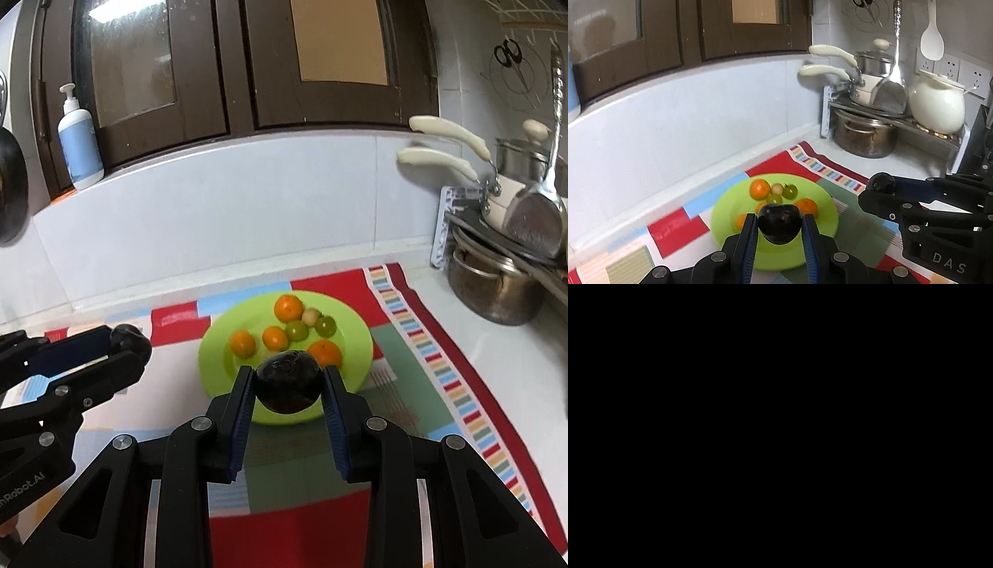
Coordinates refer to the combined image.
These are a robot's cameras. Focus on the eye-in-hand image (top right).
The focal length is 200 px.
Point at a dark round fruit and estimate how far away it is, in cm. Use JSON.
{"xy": [780, 222], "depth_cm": 11.3}
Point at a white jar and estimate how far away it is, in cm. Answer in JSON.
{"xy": [937, 103], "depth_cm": 30.8}
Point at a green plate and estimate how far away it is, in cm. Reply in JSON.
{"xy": [826, 220], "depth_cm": 32.2}
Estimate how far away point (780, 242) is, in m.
0.118
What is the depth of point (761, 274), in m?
0.260
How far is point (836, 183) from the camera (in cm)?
42.3
